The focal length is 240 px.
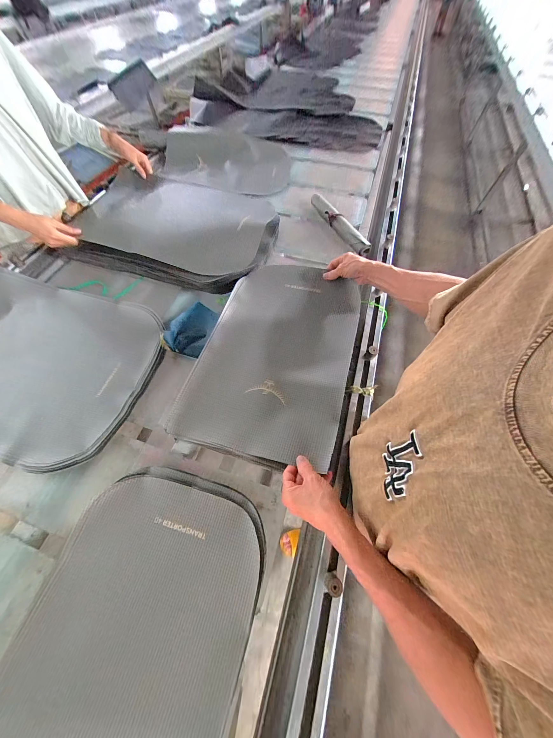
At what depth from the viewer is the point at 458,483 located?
18.3cm

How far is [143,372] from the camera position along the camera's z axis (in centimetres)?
58.7

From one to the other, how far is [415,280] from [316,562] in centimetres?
56.2

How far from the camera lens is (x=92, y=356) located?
61.6cm

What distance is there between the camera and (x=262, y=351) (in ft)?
1.855

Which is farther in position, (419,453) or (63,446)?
(63,446)

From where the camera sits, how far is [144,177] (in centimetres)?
92.4

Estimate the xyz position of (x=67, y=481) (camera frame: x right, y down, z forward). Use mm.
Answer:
(-419, 226, 479)

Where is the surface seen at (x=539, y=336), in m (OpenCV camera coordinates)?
(0.187, -0.023, 0.170)

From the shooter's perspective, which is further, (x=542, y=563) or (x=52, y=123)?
(x=52, y=123)

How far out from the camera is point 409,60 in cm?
145.6

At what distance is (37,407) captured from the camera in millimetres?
549

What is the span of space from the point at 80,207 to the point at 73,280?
0.321 metres

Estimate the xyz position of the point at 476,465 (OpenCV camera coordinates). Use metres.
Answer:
(0.147, 0.070, 0.175)

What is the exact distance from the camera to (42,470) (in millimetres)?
476

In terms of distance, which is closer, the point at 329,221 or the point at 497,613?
the point at 497,613

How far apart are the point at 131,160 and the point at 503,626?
1377 mm

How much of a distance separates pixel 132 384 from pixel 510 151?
9.471 feet

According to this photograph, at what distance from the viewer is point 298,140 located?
119.5 centimetres

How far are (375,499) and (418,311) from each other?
383 millimetres

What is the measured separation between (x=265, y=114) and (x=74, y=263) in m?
1.399

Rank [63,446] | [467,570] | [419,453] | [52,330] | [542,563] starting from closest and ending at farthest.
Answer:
[542,563] < [467,570] < [419,453] < [63,446] < [52,330]

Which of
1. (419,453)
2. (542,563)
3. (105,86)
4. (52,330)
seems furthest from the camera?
(105,86)
